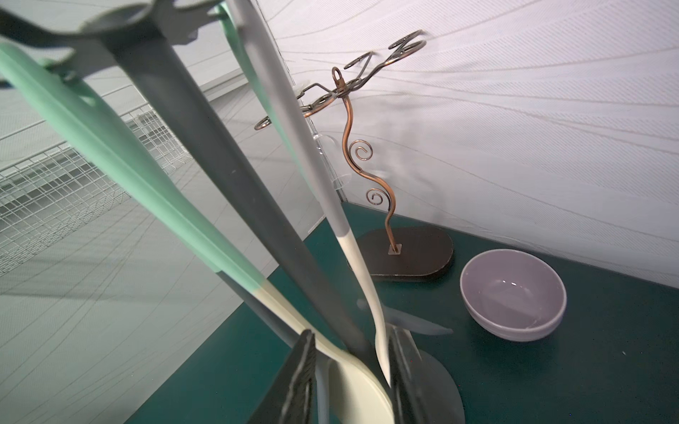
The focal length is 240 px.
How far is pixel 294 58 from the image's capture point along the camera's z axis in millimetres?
535

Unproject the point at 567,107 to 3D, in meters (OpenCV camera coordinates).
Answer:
(0.281, -0.120, 0.282)

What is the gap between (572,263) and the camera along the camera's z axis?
0.36 meters

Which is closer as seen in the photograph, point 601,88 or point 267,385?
point 601,88

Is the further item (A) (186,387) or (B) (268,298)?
(A) (186,387)

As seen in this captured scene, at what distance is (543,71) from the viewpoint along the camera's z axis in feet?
0.91

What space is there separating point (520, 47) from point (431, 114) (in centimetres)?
14.0

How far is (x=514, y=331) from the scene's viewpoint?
0.28 meters

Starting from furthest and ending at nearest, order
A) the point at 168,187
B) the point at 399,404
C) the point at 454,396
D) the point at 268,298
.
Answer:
the point at 454,396 → the point at 268,298 → the point at 168,187 → the point at 399,404

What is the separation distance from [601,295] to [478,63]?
0.34 metres

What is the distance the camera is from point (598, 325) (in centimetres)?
29.6

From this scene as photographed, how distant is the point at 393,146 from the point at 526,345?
0.37 metres

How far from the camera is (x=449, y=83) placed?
35.2 centimetres

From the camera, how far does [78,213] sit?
0.42 meters

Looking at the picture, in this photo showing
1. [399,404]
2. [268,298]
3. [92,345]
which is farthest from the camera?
[92,345]

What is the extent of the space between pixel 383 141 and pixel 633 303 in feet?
1.43

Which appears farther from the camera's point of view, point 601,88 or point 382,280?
point 382,280

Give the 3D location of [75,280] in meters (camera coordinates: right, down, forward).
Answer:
(-0.457, 0.109, 0.436)

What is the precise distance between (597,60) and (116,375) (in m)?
0.88

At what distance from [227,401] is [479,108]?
23.48 inches

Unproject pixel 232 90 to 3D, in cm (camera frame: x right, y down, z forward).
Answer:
(-23.4, -25.1, 53.0)

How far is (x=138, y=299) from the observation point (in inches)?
19.54

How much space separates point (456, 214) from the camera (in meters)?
0.50
